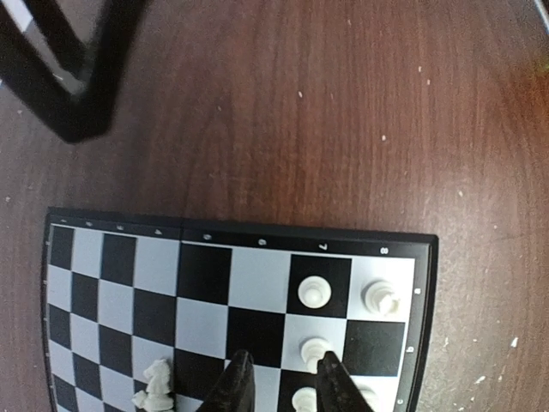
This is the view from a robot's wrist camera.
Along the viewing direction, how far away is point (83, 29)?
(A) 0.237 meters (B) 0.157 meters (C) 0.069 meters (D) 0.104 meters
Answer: A
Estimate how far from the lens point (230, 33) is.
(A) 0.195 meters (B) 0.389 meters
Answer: A
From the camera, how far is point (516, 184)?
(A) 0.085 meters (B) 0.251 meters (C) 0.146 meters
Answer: C
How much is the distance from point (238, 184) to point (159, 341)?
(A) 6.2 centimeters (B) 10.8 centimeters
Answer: B
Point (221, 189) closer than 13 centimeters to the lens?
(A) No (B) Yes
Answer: A
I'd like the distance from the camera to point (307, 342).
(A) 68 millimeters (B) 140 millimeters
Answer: B
